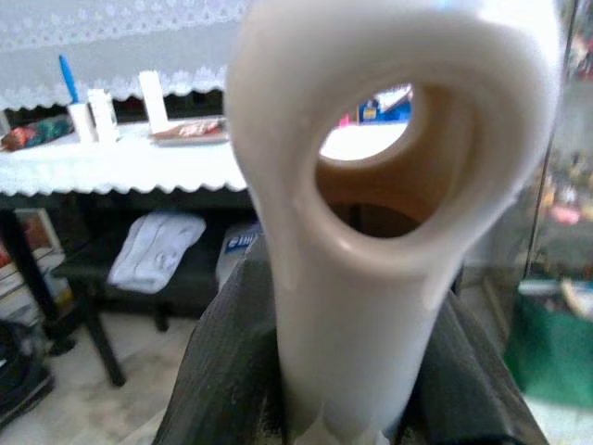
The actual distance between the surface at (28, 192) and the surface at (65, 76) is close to 30 cm.
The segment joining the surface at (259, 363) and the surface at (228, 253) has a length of 81 cm.
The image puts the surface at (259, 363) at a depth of 6 cm.
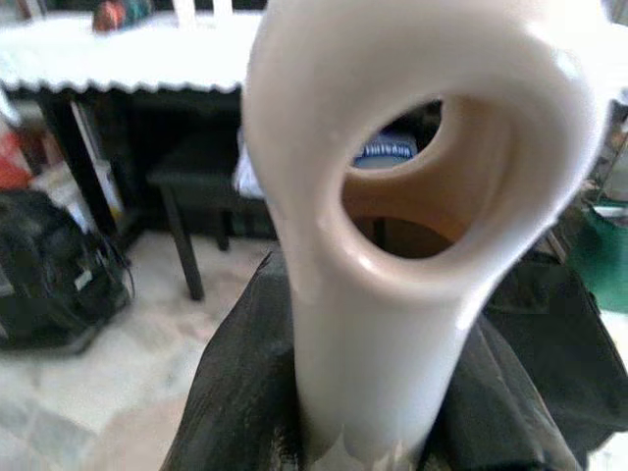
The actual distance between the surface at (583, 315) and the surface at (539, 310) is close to 9 cm.
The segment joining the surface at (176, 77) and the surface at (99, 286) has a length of 57 cm.
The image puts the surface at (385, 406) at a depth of 6 cm.
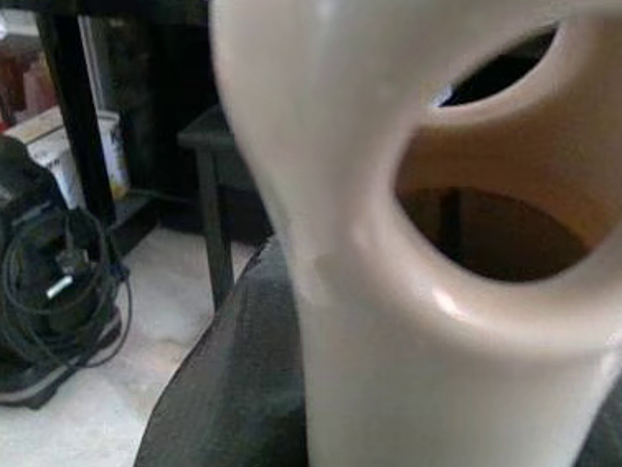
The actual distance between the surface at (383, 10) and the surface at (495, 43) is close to 1 cm.
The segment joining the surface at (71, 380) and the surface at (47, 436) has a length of 12 cm.
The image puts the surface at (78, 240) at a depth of 106 cm.
